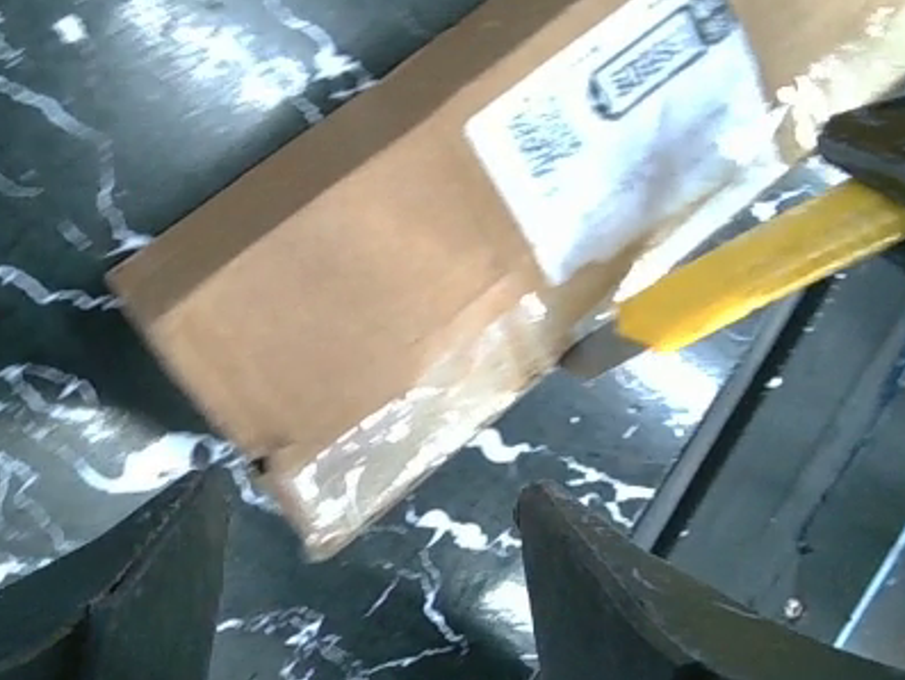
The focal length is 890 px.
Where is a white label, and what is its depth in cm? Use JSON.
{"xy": [643, 117], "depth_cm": 21.5}
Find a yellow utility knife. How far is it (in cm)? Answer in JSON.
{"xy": [846, 224], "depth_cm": 19.5}
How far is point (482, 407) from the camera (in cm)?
22.0
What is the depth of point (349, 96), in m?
0.26
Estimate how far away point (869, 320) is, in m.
0.37
